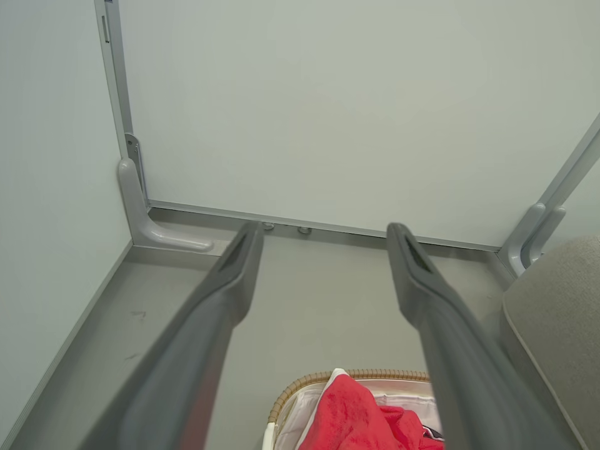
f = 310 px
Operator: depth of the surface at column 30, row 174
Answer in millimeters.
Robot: 329 mm.
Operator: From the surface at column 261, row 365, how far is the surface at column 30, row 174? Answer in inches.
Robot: 17.2 in.
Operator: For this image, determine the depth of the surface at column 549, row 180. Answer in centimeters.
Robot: 68.4 cm.
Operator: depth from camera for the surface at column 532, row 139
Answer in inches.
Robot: 24.5 in.
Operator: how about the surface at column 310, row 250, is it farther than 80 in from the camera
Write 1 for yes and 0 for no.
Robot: 0
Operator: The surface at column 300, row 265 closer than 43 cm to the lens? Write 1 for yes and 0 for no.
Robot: 0
